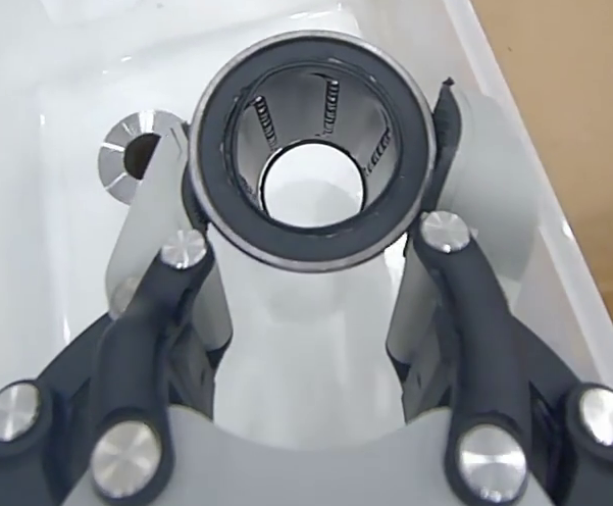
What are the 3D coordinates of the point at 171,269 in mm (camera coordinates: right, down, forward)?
(-24, 3, 89)

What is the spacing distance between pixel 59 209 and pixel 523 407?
8.98 inches

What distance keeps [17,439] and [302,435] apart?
157 millimetres

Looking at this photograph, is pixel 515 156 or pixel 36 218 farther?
pixel 36 218

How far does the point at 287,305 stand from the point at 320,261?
125mm

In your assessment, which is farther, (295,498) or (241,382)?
(241,382)

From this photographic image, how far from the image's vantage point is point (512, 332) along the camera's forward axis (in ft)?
0.258

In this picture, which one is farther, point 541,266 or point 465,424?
point 541,266

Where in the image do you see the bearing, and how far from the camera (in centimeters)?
(314, 162), 23.1 centimeters

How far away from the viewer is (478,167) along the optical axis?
0.096 metres

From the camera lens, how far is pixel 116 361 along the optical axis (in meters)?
0.077

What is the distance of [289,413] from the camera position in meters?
0.221

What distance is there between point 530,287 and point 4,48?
23.8cm

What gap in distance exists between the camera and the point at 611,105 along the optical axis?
217 millimetres

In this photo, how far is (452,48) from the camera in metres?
0.140

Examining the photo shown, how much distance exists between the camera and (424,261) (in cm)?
8.8

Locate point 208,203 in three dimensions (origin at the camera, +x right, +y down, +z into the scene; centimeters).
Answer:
(-2.1, -1.0, 10.3)

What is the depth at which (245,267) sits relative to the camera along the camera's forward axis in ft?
0.749
